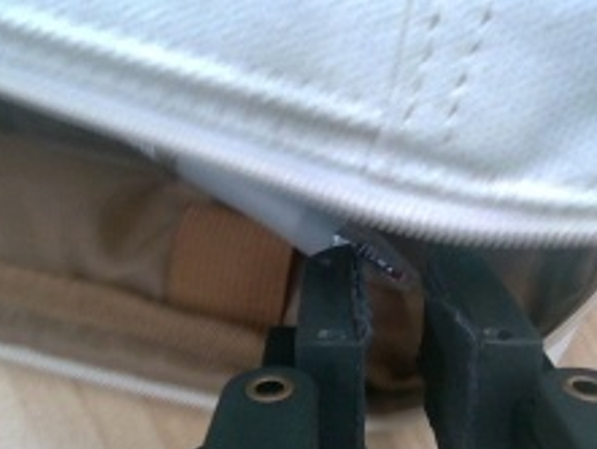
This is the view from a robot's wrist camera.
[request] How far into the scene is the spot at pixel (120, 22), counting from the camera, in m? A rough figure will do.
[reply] The spot at pixel (120, 22) has a depth from the camera of 0.07 meters.
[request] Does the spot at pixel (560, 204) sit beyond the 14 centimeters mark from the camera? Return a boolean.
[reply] false
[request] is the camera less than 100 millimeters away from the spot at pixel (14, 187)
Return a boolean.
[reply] false
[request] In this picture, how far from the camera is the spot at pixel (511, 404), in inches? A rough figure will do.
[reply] The depth of the spot at pixel (511, 404) is 3 inches.
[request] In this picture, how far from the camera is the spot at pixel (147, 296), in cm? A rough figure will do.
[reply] From the viewpoint of this photo, the spot at pixel (147, 296) is 13 centimeters away.
